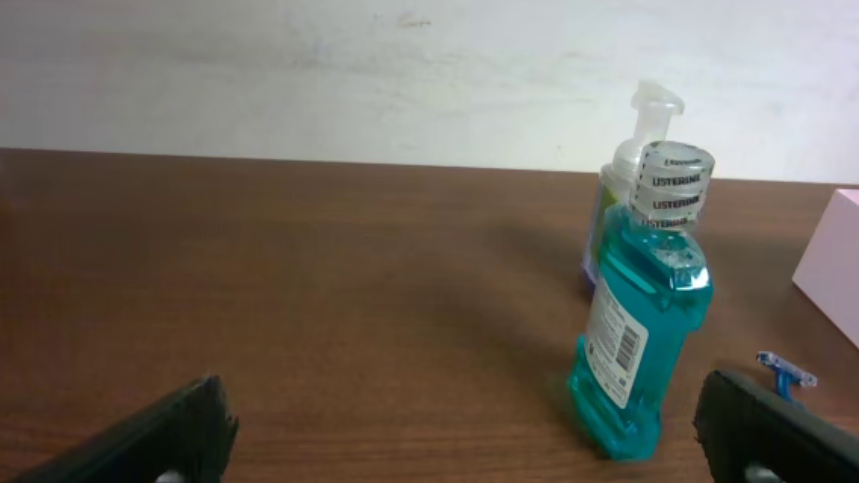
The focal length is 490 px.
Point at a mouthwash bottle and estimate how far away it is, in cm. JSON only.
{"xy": [655, 289], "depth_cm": 22.5}
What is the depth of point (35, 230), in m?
0.44
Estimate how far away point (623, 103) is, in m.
0.60
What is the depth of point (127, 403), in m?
0.29
